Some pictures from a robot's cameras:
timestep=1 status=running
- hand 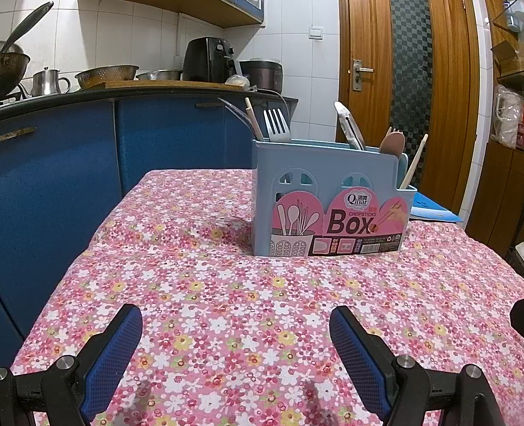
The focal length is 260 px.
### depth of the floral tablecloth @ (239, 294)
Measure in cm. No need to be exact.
The photo places the floral tablecloth @ (239, 294) at a depth of 20 cm.

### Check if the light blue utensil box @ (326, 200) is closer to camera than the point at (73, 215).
Yes

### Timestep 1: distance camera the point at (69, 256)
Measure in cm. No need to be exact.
The range from the camera to the point at (69, 256) is 46 cm.

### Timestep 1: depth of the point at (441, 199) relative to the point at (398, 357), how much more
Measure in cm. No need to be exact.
The difference in camera distance, the point at (441, 199) minus the point at (398, 357), is 126 cm.

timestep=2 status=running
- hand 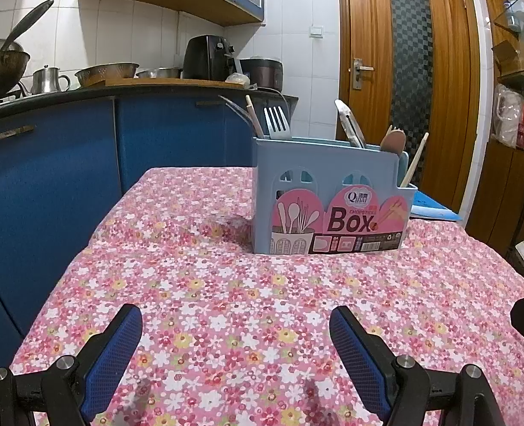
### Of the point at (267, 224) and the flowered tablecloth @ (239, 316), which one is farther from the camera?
Of the flowered tablecloth @ (239, 316) and the point at (267, 224), the one farther from the camera is the point at (267, 224).

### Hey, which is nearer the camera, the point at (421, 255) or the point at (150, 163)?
Measured from the camera, the closer of the point at (421, 255) and the point at (150, 163) is the point at (421, 255).

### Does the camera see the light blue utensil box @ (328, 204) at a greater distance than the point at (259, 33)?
No

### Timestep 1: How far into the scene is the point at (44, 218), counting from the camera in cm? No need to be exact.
The estimated depth of the point at (44, 218) from the camera is 39 cm.

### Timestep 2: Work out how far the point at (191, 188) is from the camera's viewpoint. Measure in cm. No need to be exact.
The distance from the camera to the point at (191, 188) is 43 cm.

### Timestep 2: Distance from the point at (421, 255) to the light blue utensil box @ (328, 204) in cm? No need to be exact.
In the real scene, the light blue utensil box @ (328, 204) and the point at (421, 255) are separated by 14 cm, point to point.

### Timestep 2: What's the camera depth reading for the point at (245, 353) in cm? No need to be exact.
From the lens, the point at (245, 353) is about 15 cm away.

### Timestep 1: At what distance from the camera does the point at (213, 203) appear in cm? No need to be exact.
The point at (213, 203) is at a depth of 38 cm.

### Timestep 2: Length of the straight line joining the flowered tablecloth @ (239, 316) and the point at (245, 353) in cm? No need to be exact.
Straight-line distance, the flowered tablecloth @ (239, 316) to the point at (245, 353): 3 cm.

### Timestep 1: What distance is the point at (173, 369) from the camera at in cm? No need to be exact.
The point at (173, 369) appears at a camera distance of 13 cm.

